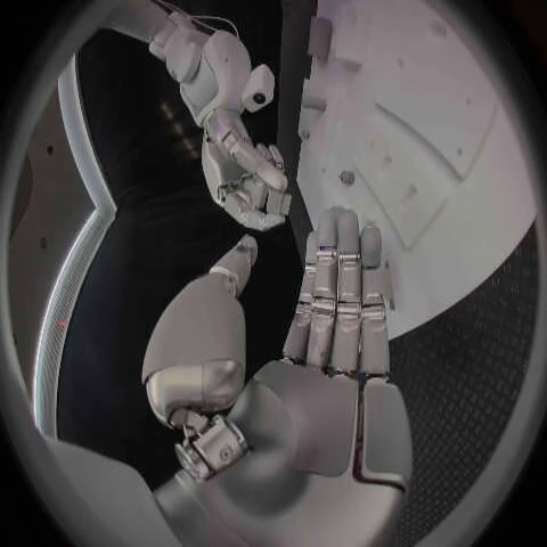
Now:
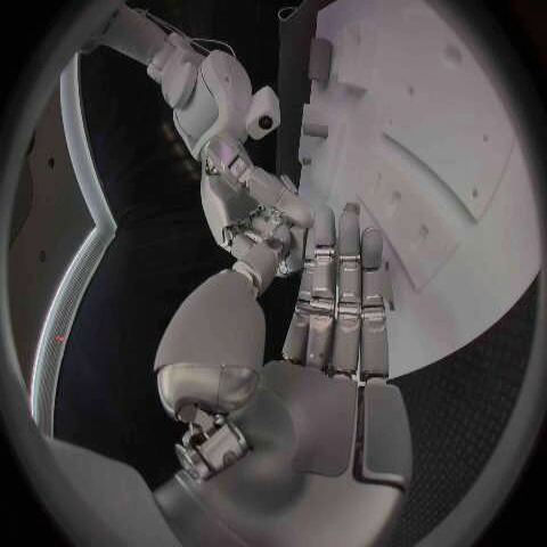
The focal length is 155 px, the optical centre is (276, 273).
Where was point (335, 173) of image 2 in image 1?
[332, 144]
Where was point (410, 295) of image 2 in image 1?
[401, 256]
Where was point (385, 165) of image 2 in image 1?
[377, 133]
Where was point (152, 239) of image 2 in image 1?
[152, 218]
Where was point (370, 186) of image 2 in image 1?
[364, 153]
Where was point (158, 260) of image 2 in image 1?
[159, 238]
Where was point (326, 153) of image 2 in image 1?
[324, 124]
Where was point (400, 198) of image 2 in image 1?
[391, 163]
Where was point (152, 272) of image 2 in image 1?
[152, 251]
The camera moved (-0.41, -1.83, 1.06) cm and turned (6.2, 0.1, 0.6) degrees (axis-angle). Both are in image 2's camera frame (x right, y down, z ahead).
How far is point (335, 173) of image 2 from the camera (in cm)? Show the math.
In image 1: (332, 144)
Lens distortion: too large to triangulate
Depth ≈ 21.1 cm
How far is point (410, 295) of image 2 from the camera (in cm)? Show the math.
In image 1: (401, 256)
Lens distortion: too large to triangulate
Depth ≈ 11.5 cm
